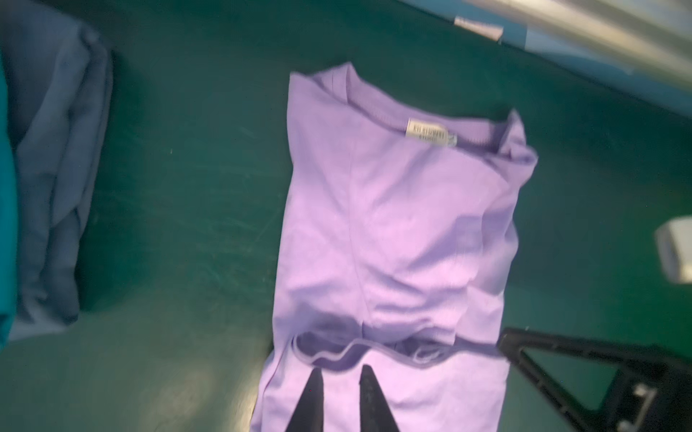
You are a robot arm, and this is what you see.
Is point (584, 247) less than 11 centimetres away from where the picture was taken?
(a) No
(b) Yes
(a) No
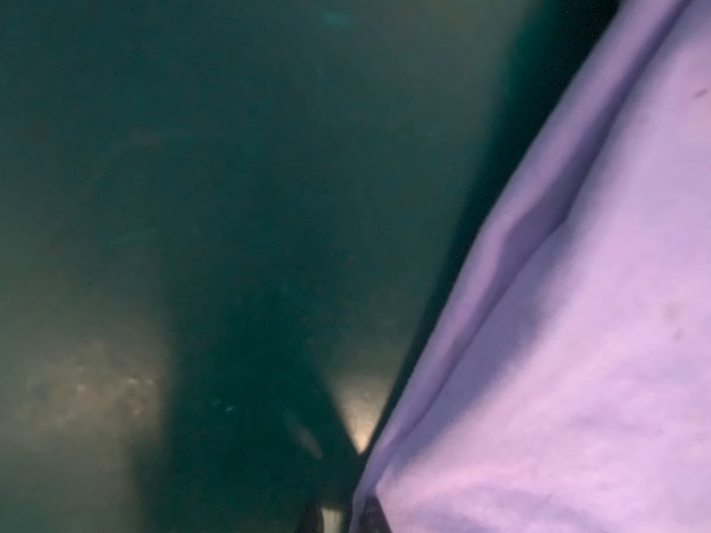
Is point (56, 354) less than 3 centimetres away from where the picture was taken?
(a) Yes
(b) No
(b) No
